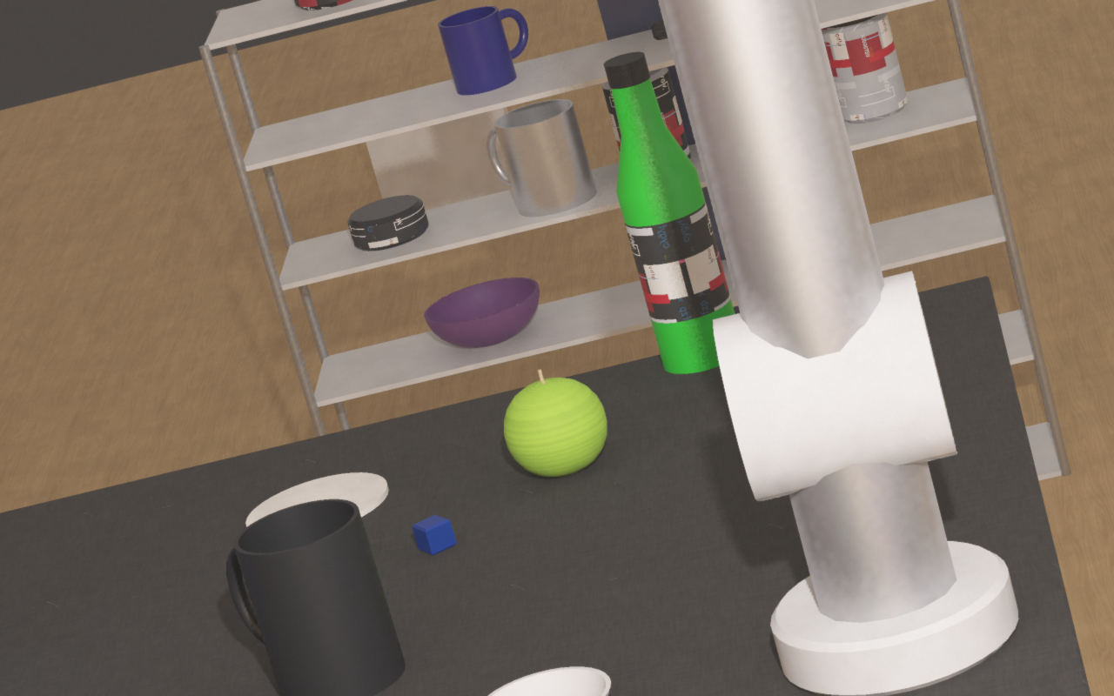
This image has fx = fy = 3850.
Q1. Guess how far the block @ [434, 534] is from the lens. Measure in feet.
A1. ~8.4 ft

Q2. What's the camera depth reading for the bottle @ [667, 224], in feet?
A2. ~9.0 ft

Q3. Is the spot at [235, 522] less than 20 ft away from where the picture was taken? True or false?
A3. true

